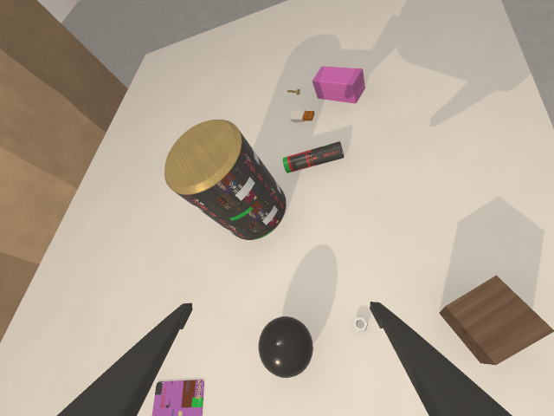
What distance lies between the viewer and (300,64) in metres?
0.397

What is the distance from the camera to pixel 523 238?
0.203 m

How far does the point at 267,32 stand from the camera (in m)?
0.473

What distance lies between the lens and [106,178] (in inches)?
17.98

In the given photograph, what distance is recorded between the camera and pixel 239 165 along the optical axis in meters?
0.208

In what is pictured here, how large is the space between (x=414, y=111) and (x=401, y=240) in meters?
0.147

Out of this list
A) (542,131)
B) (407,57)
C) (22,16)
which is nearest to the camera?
(542,131)

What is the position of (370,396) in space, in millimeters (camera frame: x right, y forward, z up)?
(67, 196, -136)

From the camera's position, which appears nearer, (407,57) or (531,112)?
(531,112)

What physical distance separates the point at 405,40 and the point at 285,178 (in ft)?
0.766

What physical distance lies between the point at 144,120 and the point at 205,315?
1.275ft

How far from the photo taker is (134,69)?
94.39 inches

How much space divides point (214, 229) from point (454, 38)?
0.355m

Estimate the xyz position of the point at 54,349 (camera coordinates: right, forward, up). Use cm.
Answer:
(-27.2, 33.0, -17.3)

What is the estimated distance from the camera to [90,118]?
2.133ft

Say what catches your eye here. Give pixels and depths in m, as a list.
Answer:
- nut (356, 326): 0.215 m
- ball (286, 347): 0.193 m
- cube (494, 321): 0.160 m
- can (225, 179): 0.204 m
- battery (313, 157): 0.291 m
- block (339, 84): 0.310 m

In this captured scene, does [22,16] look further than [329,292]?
Yes

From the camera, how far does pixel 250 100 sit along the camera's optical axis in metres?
0.404
